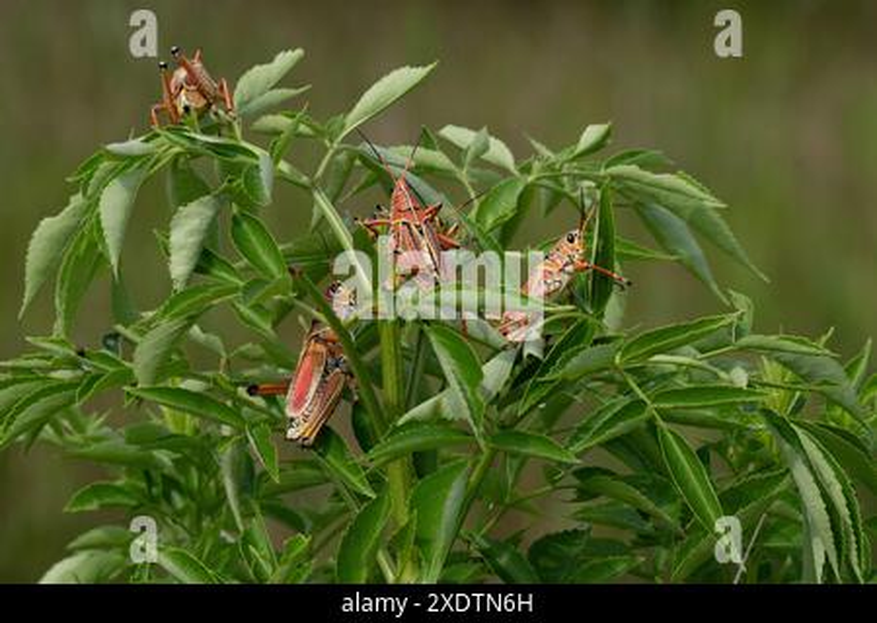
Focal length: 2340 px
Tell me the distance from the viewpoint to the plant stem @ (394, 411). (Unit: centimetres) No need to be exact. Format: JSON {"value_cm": 91}
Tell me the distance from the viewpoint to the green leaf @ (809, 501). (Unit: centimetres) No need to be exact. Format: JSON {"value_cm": 85}
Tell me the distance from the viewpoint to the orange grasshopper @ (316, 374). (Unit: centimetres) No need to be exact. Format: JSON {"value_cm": 90}
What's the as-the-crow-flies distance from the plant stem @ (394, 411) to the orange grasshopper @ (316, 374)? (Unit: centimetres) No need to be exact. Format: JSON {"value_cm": 4}
